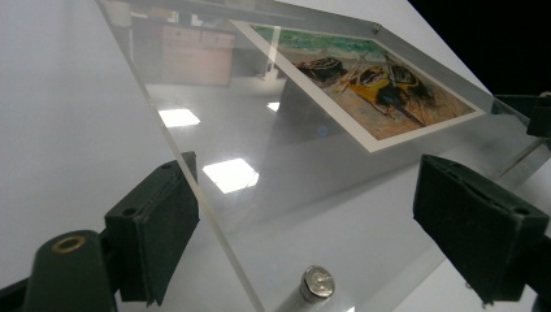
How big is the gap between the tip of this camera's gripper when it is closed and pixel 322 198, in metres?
0.06

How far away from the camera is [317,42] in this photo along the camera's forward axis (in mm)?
217

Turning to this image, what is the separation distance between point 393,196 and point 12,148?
0.21m

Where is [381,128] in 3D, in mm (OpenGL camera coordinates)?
(54, 14, -144)

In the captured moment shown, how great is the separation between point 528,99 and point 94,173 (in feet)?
1.25

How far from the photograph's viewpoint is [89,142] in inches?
4.93

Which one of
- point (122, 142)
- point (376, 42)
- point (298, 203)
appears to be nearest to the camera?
point (122, 142)

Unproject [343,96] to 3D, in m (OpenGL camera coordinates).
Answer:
(0.038, 0.034, -0.160)

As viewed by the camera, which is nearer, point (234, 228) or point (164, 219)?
point (164, 219)

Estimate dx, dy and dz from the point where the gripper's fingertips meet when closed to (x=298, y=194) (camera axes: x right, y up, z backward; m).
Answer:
(0.004, -0.015, -0.051)

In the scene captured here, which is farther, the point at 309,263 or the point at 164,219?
the point at 309,263

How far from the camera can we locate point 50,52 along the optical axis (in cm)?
13.9

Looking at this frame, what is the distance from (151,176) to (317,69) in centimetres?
12.9

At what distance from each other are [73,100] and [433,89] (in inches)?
9.87

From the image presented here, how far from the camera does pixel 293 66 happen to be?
0.552 ft

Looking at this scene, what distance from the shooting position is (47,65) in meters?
0.14

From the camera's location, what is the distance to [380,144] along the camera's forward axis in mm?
126

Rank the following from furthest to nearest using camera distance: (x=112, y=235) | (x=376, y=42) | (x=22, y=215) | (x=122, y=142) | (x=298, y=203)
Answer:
(x=376, y=42) > (x=298, y=203) > (x=122, y=142) > (x=22, y=215) > (x=112, y=235)

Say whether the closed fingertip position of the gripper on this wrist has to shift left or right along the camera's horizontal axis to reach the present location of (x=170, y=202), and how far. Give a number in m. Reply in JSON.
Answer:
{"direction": "left", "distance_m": 0.037}

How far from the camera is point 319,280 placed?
67 millimetres

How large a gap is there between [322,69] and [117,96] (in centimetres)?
11.9

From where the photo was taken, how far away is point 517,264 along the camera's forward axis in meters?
0.06

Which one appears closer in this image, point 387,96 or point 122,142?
point 122,142

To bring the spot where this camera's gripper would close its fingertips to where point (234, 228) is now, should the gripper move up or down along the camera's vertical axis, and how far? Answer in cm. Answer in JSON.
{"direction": "down", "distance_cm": 2.7}

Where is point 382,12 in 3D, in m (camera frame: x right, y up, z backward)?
(0.167, 0.225, -0.437)

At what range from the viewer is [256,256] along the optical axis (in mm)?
133

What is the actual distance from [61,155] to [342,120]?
0.411ft
